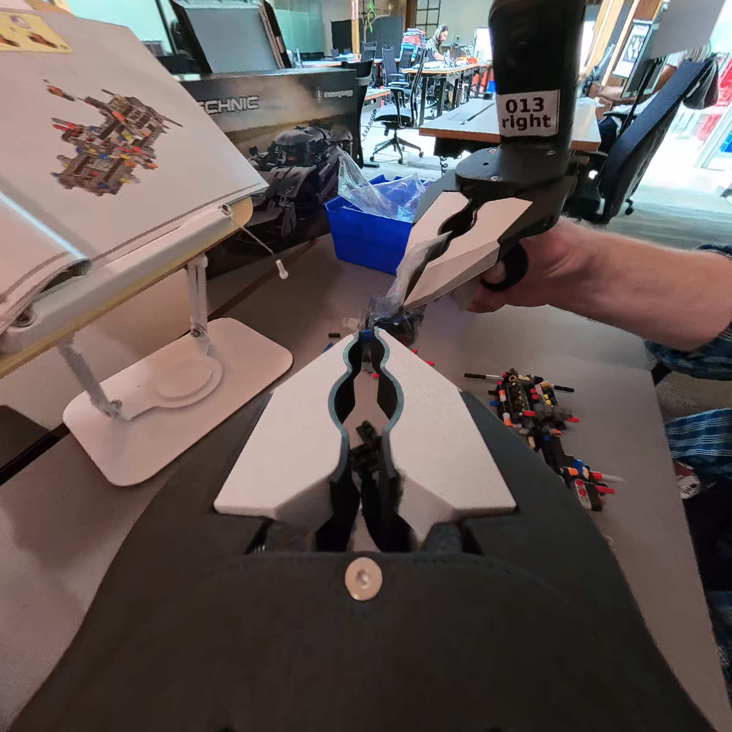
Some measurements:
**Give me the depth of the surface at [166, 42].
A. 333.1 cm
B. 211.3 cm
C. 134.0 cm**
A

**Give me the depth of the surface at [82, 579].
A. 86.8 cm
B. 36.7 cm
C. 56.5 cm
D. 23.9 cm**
D

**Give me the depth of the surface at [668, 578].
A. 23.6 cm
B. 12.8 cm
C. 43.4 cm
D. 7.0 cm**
A

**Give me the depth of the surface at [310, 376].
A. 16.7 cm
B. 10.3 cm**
B

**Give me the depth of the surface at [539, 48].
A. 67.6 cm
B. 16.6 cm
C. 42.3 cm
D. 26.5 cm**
B

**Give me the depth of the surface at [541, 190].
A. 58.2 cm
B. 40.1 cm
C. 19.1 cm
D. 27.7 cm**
C

